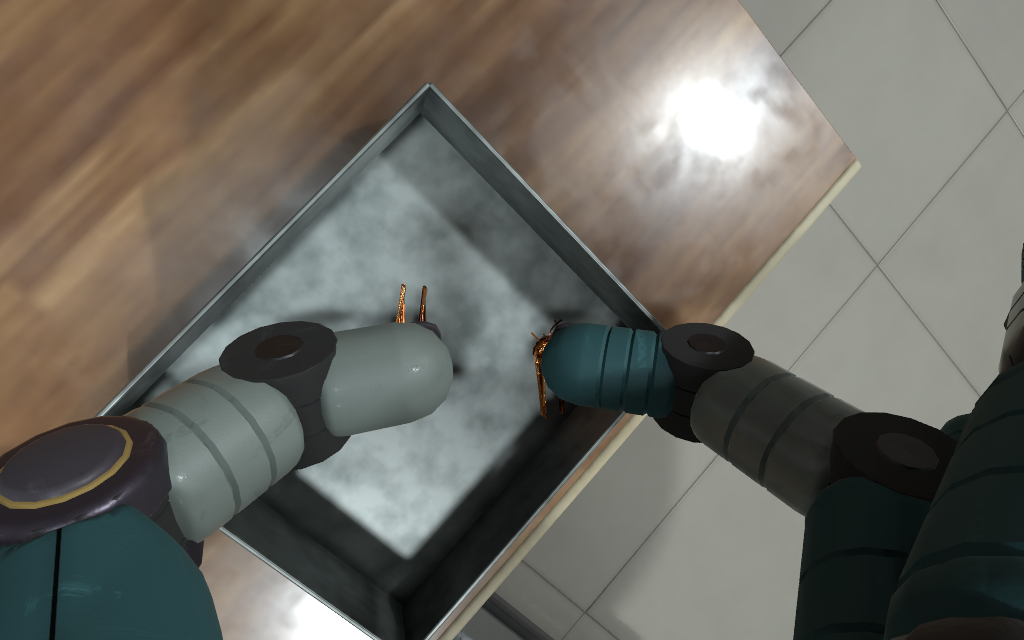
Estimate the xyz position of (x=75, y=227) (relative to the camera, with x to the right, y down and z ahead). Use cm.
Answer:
(-14.9, -3.2, 19.8)

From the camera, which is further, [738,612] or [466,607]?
[738,612]

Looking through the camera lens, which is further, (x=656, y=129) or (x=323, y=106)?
(x=656, y=129)

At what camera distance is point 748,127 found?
0.844ft

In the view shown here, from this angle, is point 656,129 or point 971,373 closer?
point 656,129

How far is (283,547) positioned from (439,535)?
62 mm

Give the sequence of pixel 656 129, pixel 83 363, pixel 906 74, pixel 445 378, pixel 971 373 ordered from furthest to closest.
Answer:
1. pixel 971 373
2. pixel 906 74
3. pixel 656 129
4. pixel 83 363
5. pixel 445 378

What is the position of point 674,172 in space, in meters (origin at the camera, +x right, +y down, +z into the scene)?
(0.070, -0.064, 0.251)

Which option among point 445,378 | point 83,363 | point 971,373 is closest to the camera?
point 445,378

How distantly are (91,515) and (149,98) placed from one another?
15.2 cm

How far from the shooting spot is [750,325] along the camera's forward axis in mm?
1126

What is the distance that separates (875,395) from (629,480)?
574 mm

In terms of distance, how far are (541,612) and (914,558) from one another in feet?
3.693

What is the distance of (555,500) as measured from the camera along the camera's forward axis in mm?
251

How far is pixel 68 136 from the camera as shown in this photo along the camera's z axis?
19.5 centimetres

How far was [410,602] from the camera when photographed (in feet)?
0.763

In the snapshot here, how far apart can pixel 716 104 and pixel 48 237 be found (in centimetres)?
26.0

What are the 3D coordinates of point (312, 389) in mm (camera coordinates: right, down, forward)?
(-53, 18, 154)

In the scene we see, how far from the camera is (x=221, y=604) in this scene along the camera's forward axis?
0.221 m

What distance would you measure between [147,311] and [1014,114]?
1643 mm

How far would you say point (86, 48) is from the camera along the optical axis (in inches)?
7.62

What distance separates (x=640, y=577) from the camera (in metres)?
1.119

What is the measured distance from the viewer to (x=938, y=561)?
0.067 metres
